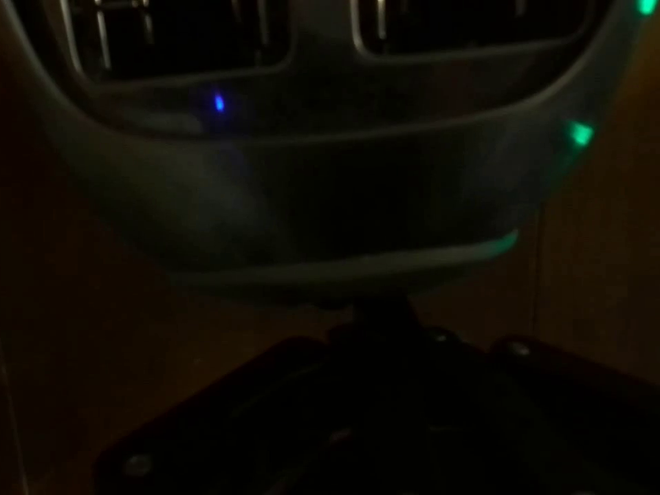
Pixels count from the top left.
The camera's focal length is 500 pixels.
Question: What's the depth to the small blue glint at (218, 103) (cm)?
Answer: 8.9 cm, roughly.

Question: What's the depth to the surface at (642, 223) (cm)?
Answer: 27.9 cm, roughly.

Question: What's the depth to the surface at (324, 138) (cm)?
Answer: 8.8 cm, roughly.

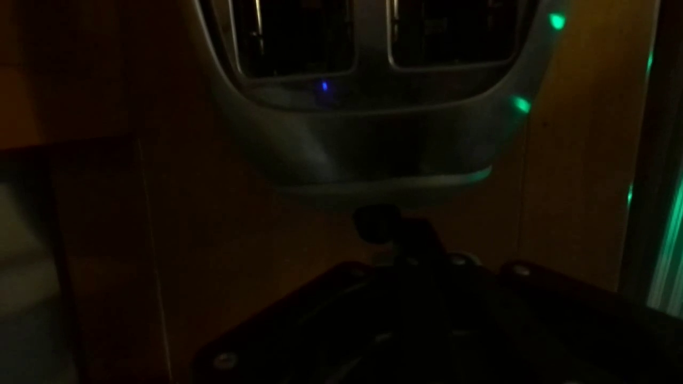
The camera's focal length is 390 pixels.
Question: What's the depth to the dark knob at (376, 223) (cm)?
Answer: 16.4 cm, roughly.

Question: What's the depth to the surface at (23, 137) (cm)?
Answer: 22.3 cm, roughly.

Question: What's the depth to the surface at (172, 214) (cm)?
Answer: 33.1 cm, roughly.

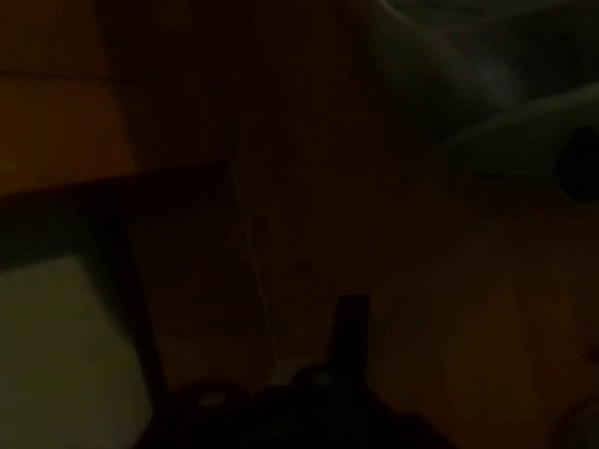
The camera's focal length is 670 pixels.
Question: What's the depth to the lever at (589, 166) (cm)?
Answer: 20.5 cm, roughly.

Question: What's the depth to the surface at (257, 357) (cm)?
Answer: 42.8 cm, roughly.

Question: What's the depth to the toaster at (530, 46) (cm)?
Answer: 18.1 cm, roughly.

